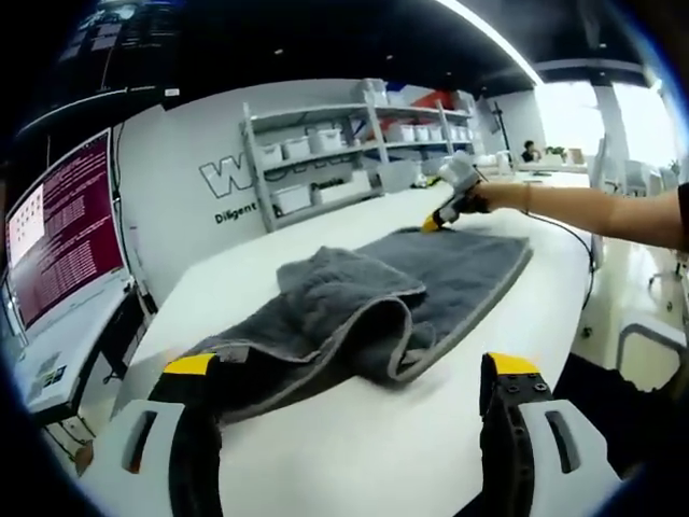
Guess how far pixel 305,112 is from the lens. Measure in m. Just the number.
2.22

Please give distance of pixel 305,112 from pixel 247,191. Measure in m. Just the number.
1.17

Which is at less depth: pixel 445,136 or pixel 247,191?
pixel 247,191

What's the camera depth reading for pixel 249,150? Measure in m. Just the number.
2.35

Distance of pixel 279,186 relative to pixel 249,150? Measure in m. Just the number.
0.62

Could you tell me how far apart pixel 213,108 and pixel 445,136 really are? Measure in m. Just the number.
3.56

